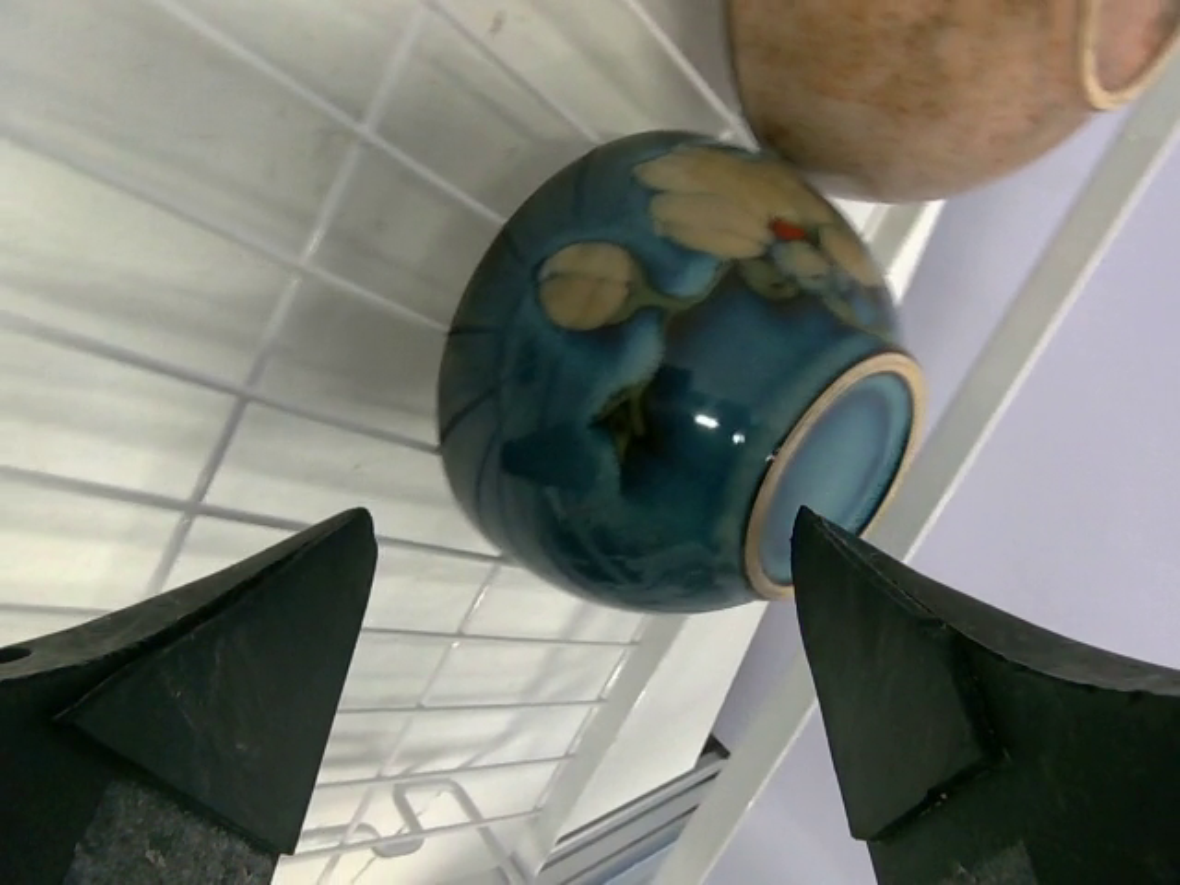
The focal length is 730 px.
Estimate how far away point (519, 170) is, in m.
0.202
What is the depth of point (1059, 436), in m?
0.359
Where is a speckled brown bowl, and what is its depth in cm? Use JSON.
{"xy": [898, 100], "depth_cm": 15.8}
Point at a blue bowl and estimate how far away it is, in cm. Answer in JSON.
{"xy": [677, 367], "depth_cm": 13.7}
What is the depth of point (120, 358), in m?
0.157
